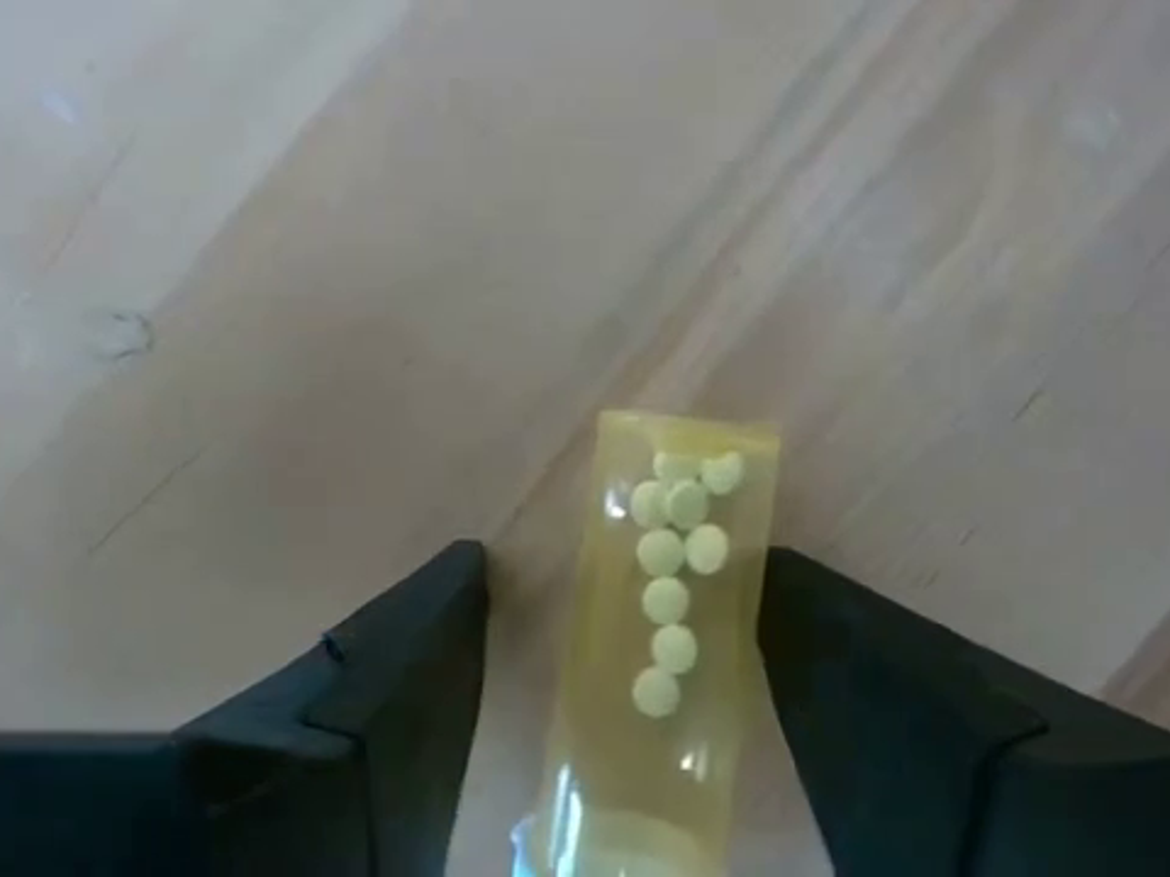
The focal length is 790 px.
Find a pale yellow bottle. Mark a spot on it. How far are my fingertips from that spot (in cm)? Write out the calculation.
Where the fingertips would meet: pixel (638, 583), depth ≈ 11.0 cm
Pale yellow bottle: pixel (661, 666), depth ≈ 9.9 cm
Forward = object depth - fingertip depth = 9.9 - 11.0 = -1.1 cm
Right of the fingertips ≈ 0.2 cm
Down from the fingertips ≈ 0.9 cm
Total distance = √(forward² + right² + down²) = √((-1.1)² + 0.2² + 0.9²) = 1.4 cm
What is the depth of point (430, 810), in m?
0.07
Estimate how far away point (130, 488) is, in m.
0.11
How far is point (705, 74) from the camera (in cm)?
10.2
